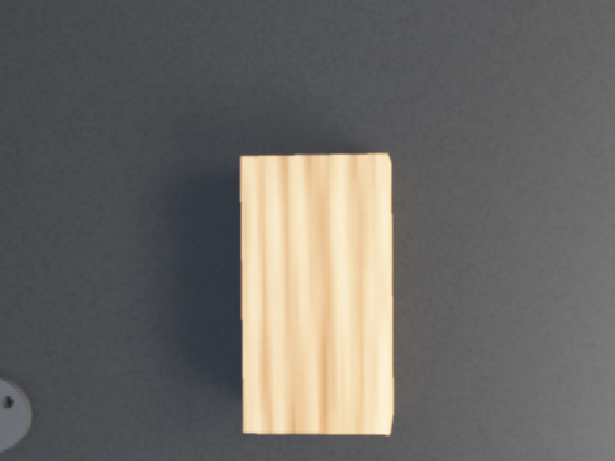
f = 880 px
Need depth of the block at column 317, row 293 from the camera.
Approx. 23.2 centimetres
Give me the direct distance from the point at column 429, row 72 to the block at column 317, row 293.
Approx. 7.5 centimetres
please estimate depth for the point at column 546, row 164
Approx. 25.3 centimetres
Report the depth value at the point at column 527, row 270.
Approx. 25.4 centimetres
please estimate depth for the point at column 185, row 421
Approx. 26.6 centimetres
Please tell me the depth of the point at column 581, row 275 as seen from the camera.
Approx. 25.2 centimetres
